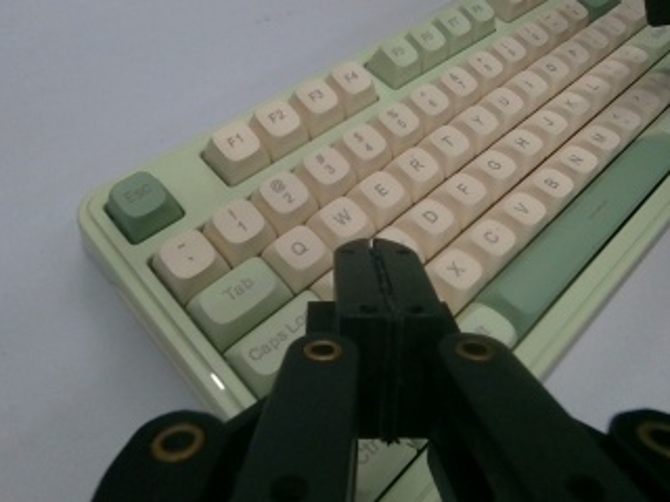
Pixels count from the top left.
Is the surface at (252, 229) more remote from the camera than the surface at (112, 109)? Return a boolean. false
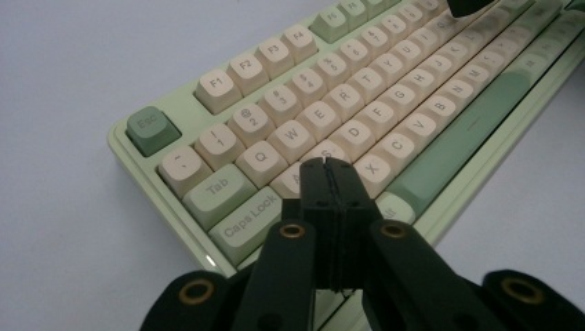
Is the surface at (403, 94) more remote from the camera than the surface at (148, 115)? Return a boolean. true
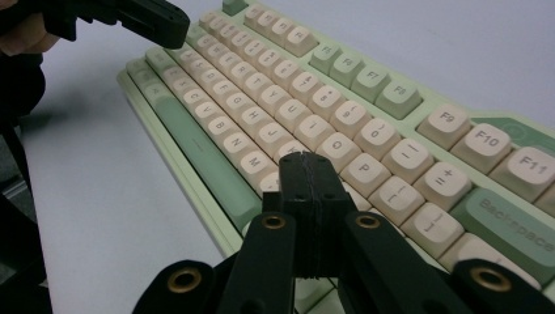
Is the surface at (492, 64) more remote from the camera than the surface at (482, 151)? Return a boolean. true
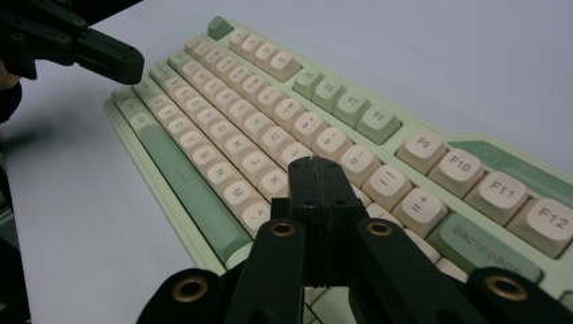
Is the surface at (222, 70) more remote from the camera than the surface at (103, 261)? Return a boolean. true
